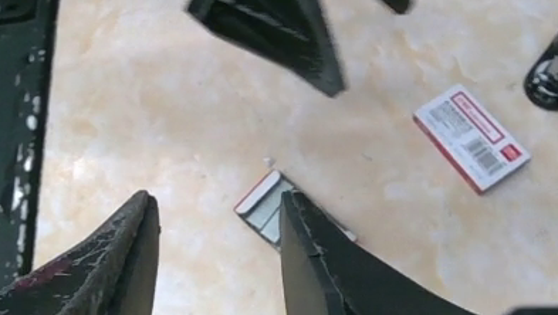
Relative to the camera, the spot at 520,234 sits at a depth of 39.1 cm.
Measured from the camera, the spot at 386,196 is 40.8 cm away.
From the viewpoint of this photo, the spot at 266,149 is 42.8 cm away.
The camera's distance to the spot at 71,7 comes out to 49.7 cm.
